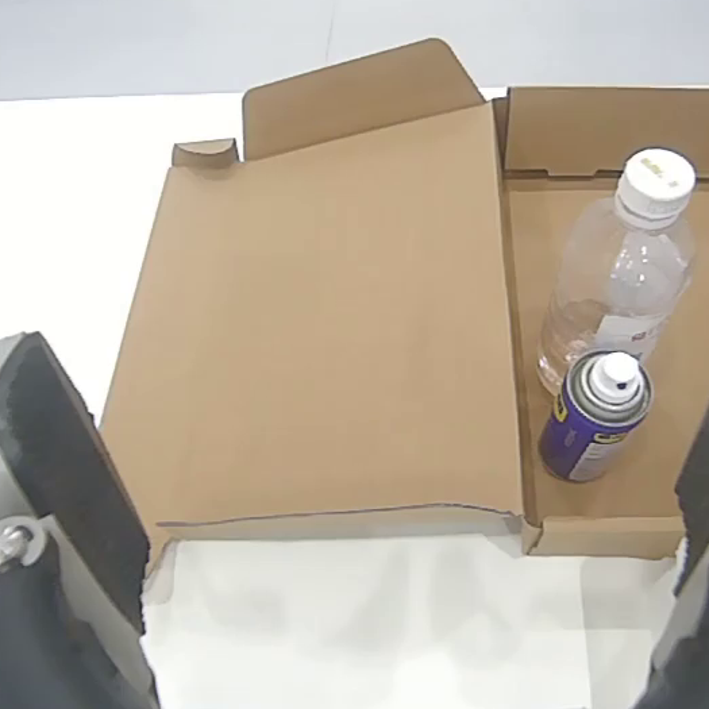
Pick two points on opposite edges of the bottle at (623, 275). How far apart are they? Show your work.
Actual size ≈ 6.0 cm
Edge pixels: (562, 258), (682, 292)
Apparent size = sqrt((682 - 562)^2 + (292 - 258)^2) = 125 px
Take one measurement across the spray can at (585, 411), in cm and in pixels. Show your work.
Actual size ≈ 3.9 cm
Edge pixels: (557, 396), (628, 434)
Apparent size = sqrt((628 - 557)^2 + (434 - 396)^2) = 81 px
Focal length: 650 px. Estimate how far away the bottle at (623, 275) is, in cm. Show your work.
Depth = focal length * actual size / apparent size = 650 * 6.0 / 125 = 31.2 cm
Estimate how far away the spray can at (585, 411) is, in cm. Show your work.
Depth = focal length * actual size / apparent size = 650 * 3.9 / 81 = 31.3 cm
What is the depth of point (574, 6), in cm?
195.7
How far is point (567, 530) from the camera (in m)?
0.32
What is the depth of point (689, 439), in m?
0.41
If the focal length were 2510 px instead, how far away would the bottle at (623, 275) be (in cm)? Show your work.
Depth = focal length * actual size / apparent size = 2510 * 6.0 / 125 = 120.5 cm
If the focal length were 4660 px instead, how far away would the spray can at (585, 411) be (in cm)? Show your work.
Depth = focal length * actual size / apparent size = 4660 * 3.9 / 81 = 224.4 cm
